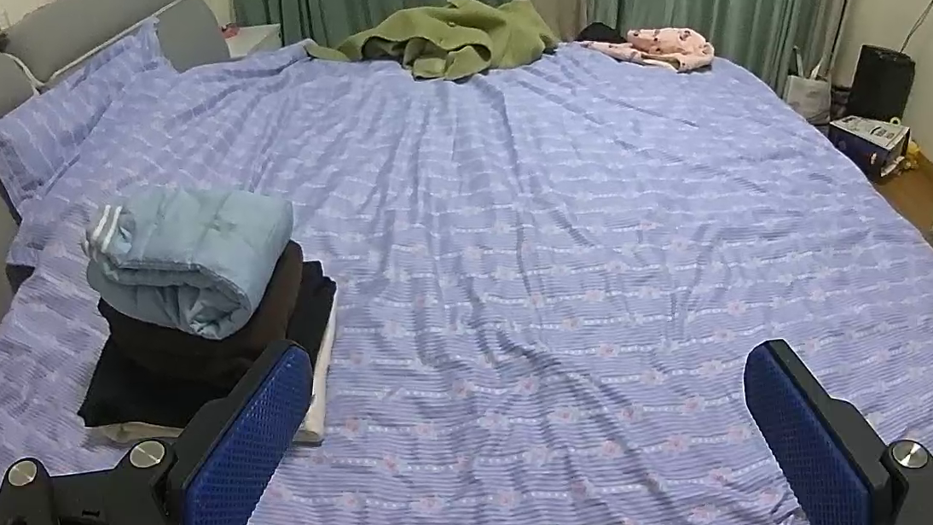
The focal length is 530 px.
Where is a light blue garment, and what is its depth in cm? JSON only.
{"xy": [185, 260], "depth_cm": 43.8}
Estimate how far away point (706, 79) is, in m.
1.604
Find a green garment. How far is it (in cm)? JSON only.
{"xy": [465, 37], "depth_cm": 151.8}
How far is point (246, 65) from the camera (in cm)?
134.8
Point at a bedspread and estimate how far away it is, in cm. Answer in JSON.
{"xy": [565, 248], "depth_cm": 84.0}
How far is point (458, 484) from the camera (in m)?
0.513
